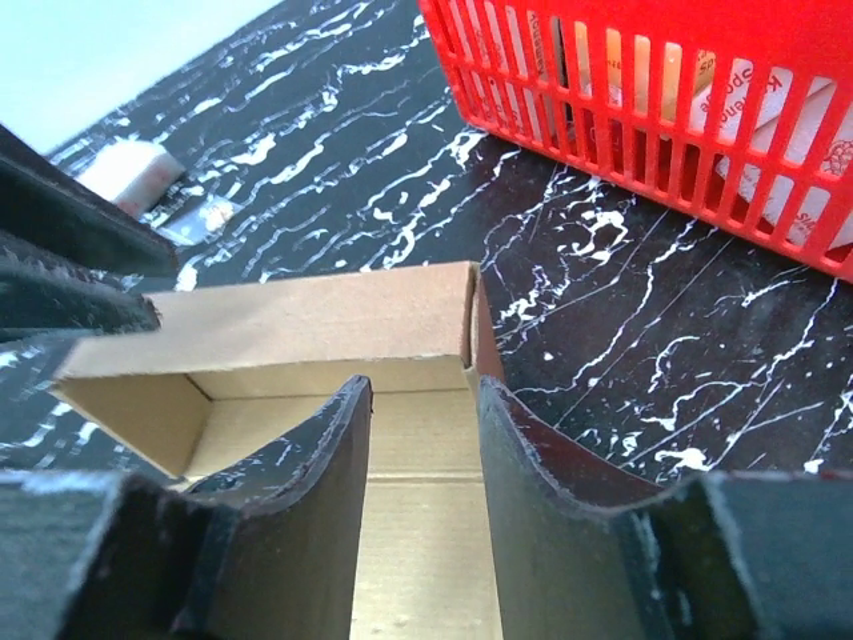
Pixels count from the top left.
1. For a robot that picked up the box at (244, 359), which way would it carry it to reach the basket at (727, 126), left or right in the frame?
right
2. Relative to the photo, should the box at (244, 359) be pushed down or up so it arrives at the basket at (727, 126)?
up
